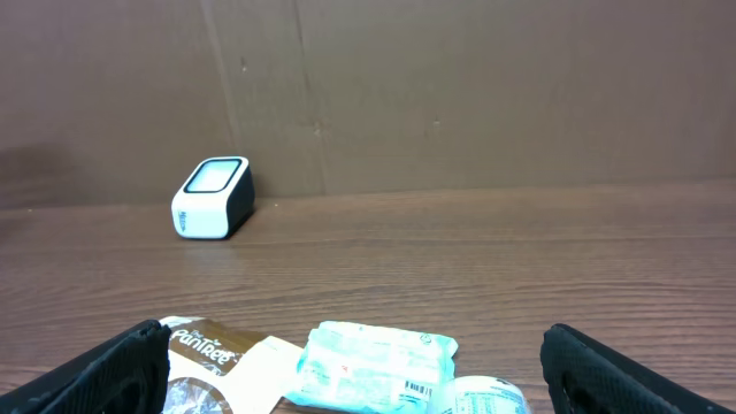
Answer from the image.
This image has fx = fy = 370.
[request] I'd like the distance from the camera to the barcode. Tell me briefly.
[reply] Somewhere near 26.5 cm.
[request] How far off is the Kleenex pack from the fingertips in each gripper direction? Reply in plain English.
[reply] 0.5 cm to the right, 15.8 cm down and 13.3 cm forward in the gripper frame.
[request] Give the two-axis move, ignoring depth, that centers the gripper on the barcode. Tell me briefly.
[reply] Approximately 3.6 cm to the right and 15.7 cm down.
